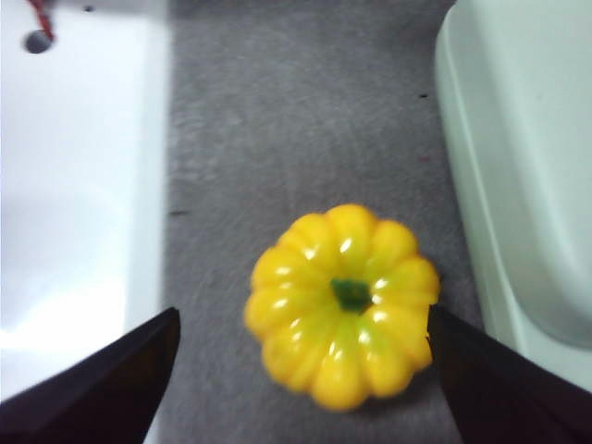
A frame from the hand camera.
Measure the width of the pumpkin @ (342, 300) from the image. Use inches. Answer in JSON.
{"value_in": 2.9}
